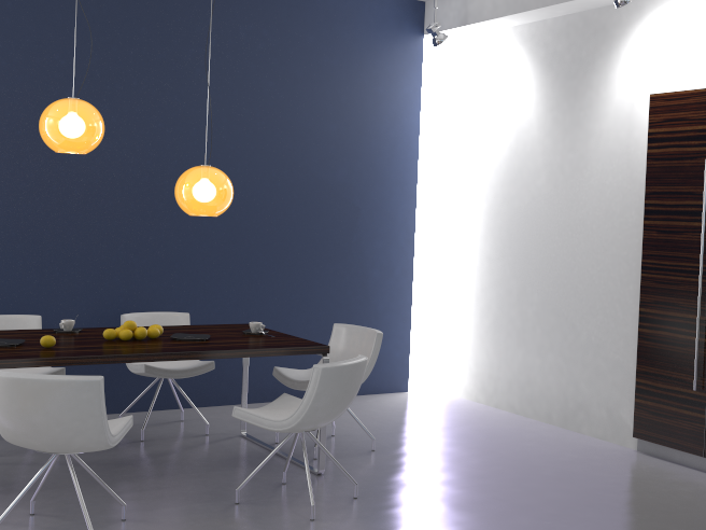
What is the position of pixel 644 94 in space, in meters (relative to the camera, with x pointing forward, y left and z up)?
(6.71, -2.06, 1.21)

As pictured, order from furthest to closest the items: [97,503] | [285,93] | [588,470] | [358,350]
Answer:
[285,93] > [358,350] > [588,470] > [97,503]

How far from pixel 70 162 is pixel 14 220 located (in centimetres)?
57

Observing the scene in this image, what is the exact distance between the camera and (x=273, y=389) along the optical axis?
7923 mm

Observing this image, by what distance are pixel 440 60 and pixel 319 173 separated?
173 cm

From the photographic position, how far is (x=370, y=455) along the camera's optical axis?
20.7 ft

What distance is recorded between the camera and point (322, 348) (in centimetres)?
571

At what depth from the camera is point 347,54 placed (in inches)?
318

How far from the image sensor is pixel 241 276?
770 centimetres

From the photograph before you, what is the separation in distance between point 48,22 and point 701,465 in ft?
17.8

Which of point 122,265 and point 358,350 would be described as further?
point 122,265

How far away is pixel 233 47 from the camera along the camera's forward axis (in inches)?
296

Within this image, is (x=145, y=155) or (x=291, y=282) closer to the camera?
(x=145, y=155)

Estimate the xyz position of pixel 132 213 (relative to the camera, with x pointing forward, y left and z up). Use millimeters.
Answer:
(7192, 1659, 386)

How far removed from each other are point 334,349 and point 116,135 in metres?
2.28

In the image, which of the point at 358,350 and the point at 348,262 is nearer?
the point at 358,350

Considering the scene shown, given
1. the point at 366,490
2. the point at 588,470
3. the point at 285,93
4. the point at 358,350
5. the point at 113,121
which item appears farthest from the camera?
the point at 285,93

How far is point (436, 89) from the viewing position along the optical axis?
8.81 metres

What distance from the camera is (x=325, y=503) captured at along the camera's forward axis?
5.23m

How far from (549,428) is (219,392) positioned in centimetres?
261

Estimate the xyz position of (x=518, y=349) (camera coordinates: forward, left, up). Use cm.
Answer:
(783, -135, -69)

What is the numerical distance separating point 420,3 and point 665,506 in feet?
16.1

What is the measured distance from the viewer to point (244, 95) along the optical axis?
24.9 feet
